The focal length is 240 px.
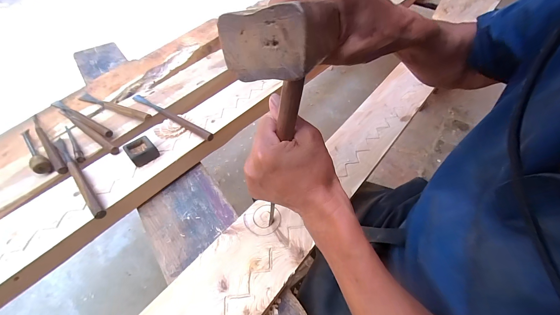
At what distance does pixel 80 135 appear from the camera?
0.519m

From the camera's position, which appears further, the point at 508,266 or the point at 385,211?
the point at 385,211

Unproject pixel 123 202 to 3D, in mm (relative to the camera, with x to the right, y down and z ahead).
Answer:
(-277, 80, 426)

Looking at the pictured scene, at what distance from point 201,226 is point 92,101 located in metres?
0.441

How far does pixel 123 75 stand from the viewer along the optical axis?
66.7 cm

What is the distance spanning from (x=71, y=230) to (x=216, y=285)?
26.2cm

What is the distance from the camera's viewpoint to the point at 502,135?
253 millimetres

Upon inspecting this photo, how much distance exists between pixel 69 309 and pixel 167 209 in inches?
29.21

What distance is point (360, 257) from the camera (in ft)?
0.760

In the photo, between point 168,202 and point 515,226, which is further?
point 168,202

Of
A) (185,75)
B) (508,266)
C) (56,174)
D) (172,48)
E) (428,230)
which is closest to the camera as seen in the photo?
(508,266)

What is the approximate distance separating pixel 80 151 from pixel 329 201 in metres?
0.510

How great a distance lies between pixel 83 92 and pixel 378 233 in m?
0.766

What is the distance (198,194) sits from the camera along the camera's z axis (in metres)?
0.485

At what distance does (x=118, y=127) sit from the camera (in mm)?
532

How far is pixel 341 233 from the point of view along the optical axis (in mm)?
239

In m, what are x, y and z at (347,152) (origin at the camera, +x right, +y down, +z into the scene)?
(0.137, -0.010, 0.487)

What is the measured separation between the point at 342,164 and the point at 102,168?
0.458 metres

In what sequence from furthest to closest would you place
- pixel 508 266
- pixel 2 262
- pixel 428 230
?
pixel 2 262 → pixel 428 230 → pixel 508 266

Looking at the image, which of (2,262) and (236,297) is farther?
(2,262)

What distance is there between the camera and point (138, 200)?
45.2cm

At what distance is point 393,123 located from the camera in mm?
550

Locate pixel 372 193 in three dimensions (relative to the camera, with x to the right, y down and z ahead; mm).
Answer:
(198, 77, 517)
